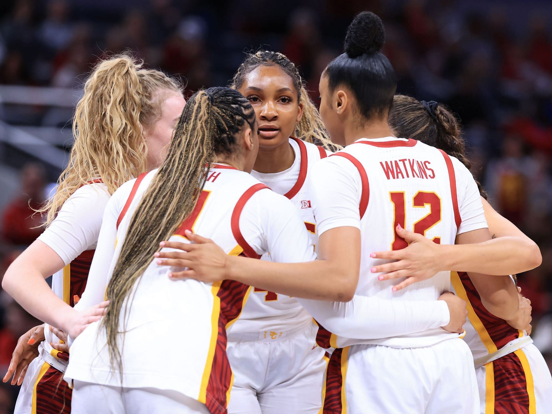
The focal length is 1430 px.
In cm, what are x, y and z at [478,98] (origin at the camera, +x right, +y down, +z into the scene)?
(292, -157, 2065)

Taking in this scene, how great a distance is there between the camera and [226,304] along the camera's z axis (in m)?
4.72

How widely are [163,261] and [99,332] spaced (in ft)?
1.00

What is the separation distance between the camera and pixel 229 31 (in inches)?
918

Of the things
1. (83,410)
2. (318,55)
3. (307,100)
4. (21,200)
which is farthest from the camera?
(318,55)

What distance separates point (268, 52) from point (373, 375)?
2.35 m

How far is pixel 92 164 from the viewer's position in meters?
6.11

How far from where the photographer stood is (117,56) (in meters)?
7.04

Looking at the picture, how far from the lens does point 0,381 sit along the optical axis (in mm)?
11305

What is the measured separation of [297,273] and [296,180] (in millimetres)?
1978

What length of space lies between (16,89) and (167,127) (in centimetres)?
1138

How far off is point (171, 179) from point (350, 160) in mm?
684

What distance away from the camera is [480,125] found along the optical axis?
2017cm

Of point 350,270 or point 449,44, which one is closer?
point 350,270

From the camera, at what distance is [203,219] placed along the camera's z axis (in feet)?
15.5

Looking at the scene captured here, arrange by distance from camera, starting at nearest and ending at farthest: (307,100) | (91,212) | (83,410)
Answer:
(83,410)
(91,212)
(307,100)

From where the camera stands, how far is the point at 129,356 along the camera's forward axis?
14.3 feet

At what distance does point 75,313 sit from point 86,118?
5.24ft

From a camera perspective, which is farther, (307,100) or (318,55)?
(318,55)

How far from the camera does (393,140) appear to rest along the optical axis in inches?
211

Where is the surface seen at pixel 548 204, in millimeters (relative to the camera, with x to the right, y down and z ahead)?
(3676, -37, 19294)

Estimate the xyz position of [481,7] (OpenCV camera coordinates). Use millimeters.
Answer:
(3901, -3769, 27092)

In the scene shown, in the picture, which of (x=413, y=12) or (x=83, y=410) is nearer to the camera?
(x=83, y=410)
